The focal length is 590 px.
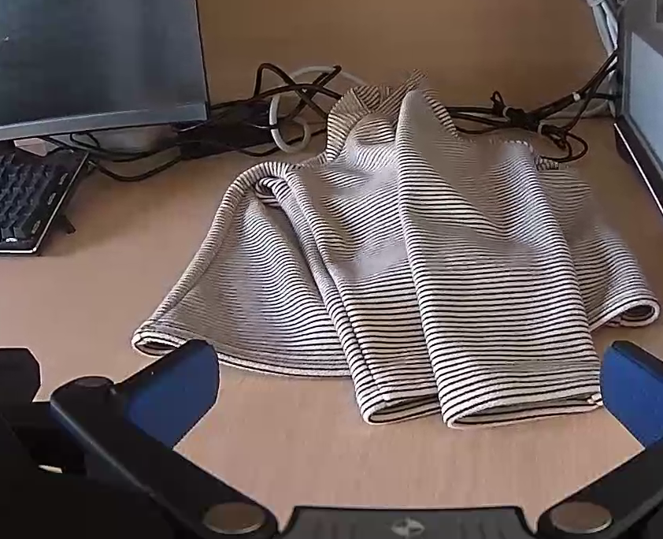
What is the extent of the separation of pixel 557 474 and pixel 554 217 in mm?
184

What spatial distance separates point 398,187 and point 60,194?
0.357m

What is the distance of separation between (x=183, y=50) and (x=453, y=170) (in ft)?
0.800

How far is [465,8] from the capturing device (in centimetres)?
56.1

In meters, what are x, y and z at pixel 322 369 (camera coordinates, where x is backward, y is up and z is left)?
(-0.315, -0.053, 0.005)

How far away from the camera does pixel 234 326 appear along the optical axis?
363 millimetres

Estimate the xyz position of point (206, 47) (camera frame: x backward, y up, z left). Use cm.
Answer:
(-65.9, 25.7, 15.3)

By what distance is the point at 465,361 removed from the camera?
0.274 m

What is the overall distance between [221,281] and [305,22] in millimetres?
347

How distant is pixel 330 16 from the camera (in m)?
0.602

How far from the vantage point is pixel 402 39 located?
59.6cm

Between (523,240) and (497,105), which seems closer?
(523,240)

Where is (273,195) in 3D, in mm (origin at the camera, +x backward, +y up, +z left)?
(-498, 62, 49)

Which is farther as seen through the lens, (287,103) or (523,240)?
(287,103)

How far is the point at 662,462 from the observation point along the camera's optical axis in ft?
0.211

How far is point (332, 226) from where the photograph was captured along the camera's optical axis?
1.395 ft

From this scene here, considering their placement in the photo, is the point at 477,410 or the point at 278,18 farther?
the point at 278,18

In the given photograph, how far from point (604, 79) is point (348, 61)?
0.277 meters

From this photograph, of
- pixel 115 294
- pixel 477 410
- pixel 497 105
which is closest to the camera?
pixel 477 410

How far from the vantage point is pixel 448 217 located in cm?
37.3

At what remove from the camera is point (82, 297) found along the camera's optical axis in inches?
17.37

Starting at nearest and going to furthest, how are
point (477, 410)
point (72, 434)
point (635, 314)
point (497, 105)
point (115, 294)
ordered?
point (72, 434) → point (477, 410) → point (635, 314) → point (115, 294) → point (497, 105)

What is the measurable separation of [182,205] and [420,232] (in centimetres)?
28.1
